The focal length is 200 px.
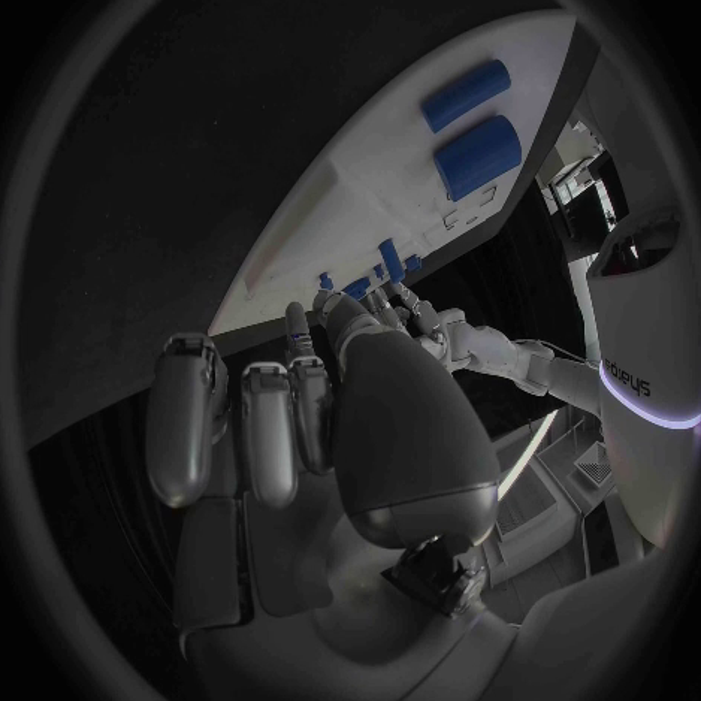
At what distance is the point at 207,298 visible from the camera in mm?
143

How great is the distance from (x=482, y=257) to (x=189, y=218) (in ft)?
5.17

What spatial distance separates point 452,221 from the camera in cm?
20.1

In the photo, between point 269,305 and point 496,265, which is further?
point 496,265

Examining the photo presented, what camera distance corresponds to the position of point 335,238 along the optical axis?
0.14 m

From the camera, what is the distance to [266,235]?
114 millimetres

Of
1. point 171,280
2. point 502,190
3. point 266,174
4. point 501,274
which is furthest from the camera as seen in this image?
point 501,274

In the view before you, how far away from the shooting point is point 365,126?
2.85 inches

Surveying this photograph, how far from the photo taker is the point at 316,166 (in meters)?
0.09

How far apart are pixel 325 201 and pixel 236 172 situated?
46 mm

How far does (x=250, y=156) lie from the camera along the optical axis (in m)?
0.07

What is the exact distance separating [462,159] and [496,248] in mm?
1458

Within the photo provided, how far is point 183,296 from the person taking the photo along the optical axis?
12.1 centimetres

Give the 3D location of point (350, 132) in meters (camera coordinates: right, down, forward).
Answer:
(0.001, -0.082, 0.074)

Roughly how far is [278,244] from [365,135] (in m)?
0.07

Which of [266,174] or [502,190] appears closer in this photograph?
[266,174]

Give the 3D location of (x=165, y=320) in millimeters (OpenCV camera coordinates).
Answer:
(-162, -21, 130)

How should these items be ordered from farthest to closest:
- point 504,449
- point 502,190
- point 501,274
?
point 504,449 > point 501,274 > point 502,190

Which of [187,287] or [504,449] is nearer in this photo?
[187,287]

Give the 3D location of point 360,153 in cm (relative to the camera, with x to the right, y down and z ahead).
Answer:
(0.6, -8.5, 8.8)

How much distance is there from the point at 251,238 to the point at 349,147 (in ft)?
0.25

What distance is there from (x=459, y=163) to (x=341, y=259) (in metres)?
0.12

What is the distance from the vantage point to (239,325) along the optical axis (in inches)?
9.24
